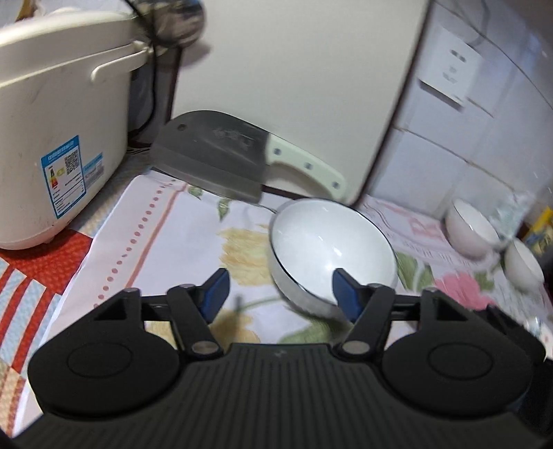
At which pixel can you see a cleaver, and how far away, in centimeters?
[214,159], 29.6 centimeters

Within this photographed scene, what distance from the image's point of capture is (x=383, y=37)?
22.9 centimetres

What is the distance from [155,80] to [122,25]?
4.30 inches

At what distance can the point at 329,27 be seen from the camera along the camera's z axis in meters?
0.229

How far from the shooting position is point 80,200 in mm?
197

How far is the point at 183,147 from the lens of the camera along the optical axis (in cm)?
29.1

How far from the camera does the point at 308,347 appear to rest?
0.061 m

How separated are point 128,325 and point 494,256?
0.592 meters

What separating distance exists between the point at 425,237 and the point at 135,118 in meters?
0.479

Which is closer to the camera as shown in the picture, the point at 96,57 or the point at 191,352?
the point at 191,352

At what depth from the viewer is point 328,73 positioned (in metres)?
0.258

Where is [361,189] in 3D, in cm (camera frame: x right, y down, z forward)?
(11.1, -3.2, 33.2)

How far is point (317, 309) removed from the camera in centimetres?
18.1

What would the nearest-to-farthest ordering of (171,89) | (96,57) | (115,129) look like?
1. (96,57)
2. (115,129)
3. (171,89)

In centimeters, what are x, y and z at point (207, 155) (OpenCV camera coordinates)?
(-8.4, -6.8, 29.4)

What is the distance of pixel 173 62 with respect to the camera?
0.254m

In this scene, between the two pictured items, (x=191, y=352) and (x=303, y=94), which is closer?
(x=191, y=352)

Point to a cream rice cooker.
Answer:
(59, 114)

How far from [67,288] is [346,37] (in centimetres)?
37.6
